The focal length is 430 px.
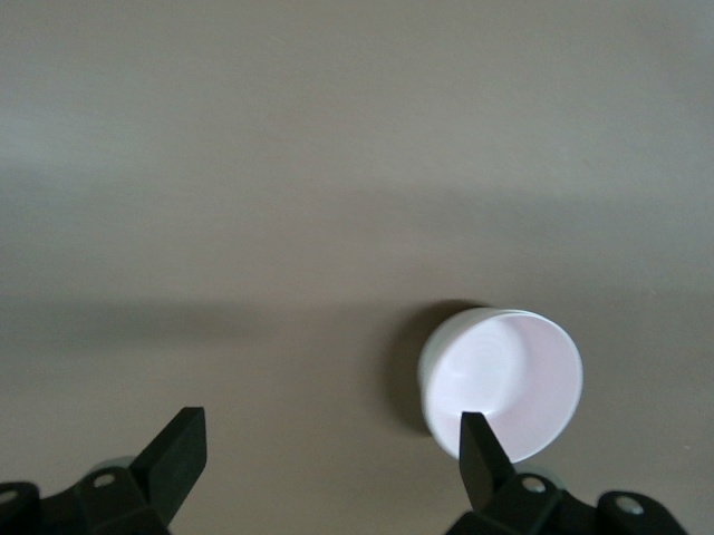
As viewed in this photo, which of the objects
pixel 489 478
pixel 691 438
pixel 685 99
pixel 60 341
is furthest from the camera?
pixel 691 438

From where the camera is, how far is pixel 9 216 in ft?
0.88

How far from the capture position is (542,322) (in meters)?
0.31

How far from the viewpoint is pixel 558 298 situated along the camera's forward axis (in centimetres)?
35.2

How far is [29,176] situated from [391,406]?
29.2 cm

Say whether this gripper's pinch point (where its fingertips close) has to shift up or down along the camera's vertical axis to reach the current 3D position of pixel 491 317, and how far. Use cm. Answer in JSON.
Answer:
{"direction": "up", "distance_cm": 3.2}

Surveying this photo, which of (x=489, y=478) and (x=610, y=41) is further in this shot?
(x=610, y=41)

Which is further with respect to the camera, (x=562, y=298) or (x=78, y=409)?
(x=562, y=298)

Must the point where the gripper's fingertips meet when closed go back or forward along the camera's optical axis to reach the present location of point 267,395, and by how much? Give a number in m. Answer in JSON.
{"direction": "forward", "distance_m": 0.156}

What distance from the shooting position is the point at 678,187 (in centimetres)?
35.5

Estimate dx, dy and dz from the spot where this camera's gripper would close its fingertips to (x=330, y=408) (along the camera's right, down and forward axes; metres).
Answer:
(-0.012, 0.042, 0.168)

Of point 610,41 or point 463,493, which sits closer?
point 610,41

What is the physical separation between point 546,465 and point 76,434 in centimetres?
37.6

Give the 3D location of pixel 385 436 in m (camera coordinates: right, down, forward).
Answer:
(0.020, 0.131, 0.345)

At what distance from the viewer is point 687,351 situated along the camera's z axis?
38.8cm

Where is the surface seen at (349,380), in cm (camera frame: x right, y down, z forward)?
(-0.8, 8.3, 33.0)

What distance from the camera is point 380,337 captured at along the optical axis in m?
0.33

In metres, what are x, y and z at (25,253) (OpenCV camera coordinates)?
(-0.214, -0.012, 0.273)

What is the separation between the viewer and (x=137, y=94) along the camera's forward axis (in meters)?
0.27

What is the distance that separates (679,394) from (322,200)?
0.37 m

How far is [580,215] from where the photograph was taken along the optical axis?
34.2cm

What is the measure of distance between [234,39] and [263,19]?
0.074 feet

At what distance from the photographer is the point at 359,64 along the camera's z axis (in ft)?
0.95

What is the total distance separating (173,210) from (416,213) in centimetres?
16.7

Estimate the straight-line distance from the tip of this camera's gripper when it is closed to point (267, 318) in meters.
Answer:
0.16

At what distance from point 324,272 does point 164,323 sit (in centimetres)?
11.6

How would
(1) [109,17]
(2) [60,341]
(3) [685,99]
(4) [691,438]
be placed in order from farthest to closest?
(4) [691,438]
(3) [685,99]
(2) [60,341]
(1) [109,17]
